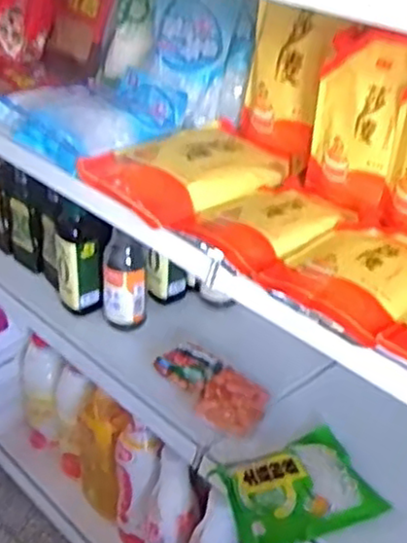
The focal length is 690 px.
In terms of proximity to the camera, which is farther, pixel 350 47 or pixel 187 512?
pixel 187 512

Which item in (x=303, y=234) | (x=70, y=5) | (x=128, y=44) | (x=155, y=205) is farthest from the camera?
(x=70, y=5)

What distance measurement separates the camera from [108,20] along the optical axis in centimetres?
121.2

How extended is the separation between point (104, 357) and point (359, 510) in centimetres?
51.6

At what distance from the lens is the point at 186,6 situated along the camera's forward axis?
3.257 ft

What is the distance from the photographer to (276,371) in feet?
3.544

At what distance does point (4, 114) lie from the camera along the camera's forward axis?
107.6 centimetres

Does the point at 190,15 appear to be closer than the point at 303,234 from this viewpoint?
No

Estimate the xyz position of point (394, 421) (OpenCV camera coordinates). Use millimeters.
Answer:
(284, 223, 1019)

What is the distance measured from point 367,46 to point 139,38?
48.2 centimetres

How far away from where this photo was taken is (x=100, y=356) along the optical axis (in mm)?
1178

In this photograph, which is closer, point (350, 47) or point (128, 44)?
point (350, 47)

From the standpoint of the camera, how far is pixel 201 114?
1.004 meters

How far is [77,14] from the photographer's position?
1278 mm

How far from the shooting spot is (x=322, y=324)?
2.147 feet

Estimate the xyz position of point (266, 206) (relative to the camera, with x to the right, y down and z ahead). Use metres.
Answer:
(0.073, -0.074, 0.813)

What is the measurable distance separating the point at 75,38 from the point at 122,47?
162 millimetres

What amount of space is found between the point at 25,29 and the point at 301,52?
2.166ft

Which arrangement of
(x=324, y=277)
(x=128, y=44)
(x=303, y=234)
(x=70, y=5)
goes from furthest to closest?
(x=70, y=5) > (x=128, y=44) > (x=303, y=234) > (x=324, y=277)

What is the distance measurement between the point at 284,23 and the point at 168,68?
180 millimetres

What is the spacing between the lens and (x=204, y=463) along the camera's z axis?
92.1cm

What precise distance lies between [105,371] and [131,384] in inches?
2.92

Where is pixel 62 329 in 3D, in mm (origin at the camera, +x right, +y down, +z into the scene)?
(-252, 104, 1225)
